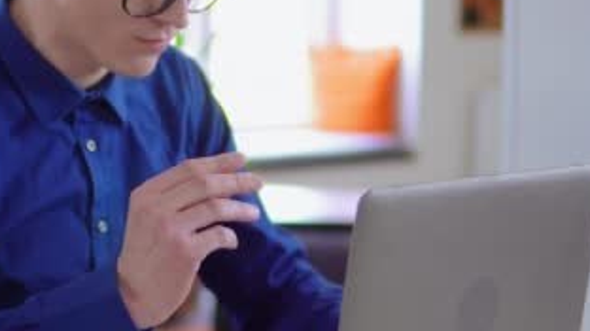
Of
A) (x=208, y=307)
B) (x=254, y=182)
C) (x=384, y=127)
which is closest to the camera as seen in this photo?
(x=254, y=182)

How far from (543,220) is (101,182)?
615 millimetres

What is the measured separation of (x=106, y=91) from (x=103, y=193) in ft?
0.41

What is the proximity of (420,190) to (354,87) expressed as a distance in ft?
16.1

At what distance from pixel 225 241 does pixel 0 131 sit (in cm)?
50

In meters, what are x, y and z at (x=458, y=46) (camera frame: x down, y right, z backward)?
(-0.48, 0.66, -6.14)

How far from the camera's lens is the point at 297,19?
6210 millimetres

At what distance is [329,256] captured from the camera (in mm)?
3135

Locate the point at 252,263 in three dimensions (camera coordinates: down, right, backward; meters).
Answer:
(0.12, -0.05, -1.85)

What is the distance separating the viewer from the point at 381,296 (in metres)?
1.22

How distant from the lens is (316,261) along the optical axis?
317 centimetres

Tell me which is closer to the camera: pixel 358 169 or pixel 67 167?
pixel 67 167

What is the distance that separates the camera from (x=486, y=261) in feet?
4.31

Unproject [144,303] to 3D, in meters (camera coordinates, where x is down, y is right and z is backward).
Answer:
(0.13, -0.14, -1.37)

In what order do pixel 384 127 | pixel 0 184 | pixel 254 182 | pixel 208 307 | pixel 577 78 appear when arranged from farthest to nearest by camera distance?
pixel 384 127 → pixel 208 307 → pixel 577 78 → pixel 0 184 → pixel 254 182

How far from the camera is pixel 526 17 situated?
2.57 m

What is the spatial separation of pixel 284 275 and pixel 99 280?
1.58ft

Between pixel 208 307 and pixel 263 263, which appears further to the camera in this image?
pixel 208 307

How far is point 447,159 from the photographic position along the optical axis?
20.4 feet

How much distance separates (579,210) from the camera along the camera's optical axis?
4.60ft

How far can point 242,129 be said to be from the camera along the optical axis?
6010 mm
